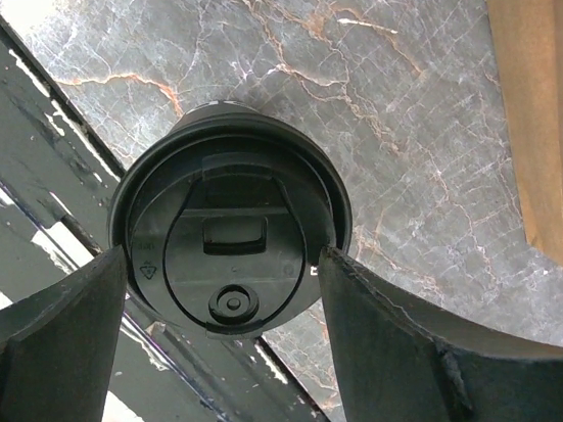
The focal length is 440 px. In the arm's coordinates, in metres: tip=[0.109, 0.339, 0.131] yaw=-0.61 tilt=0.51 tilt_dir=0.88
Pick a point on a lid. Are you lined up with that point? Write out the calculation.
Lid: at (230, 204)
Spot straight below the gripper: (222, 256)
Offset right in the image: about 0.002 m
Offset up in the image: about 0.020 m
Image right, in the arm's axes = (cos(yaw), sin(yaw)) = (cos(-0.61), sin(-0.61)) = (0.820, -0.573)
Image up, in the arm's axes = (-sin(yaw), cos(yaw)) = (0.573, 0.820)
Move = offset right * image right + offset up * image up = 0.002 * (0.820, -0.573) + 0.020 * (0.573, 0.820) = (0.013, 0.015) m
Target = tip + move = (0.109, 0.339) + (0.013, 0.015) = (0.122, 0.354) m
Length of the move = sqrt(0.013^2 + 0.015^2) = 0.01985 m
Lined up (within 0.02 m)? 0.01985 < 0.02, so yes
